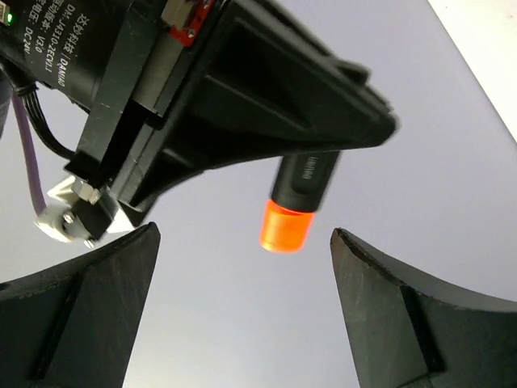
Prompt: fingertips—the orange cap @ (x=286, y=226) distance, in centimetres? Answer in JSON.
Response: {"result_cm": 2.9}

